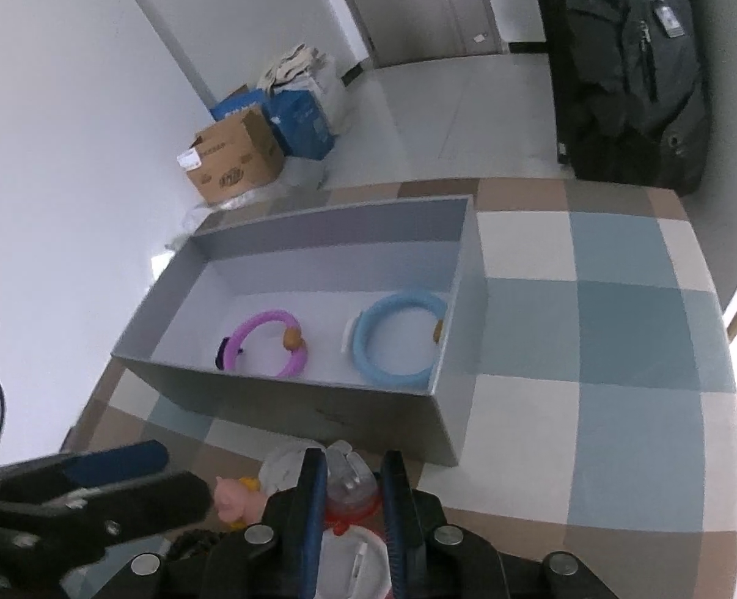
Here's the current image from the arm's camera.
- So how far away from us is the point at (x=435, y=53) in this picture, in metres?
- Around 2.010 m
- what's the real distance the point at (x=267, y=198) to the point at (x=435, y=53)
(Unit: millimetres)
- Around 1745 mm
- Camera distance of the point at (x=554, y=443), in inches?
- Around 5.3 in
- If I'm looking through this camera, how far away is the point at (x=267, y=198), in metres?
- Around 1.071 m
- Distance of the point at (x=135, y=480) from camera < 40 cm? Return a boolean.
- True
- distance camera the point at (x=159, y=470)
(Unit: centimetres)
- Around 16.7 cm
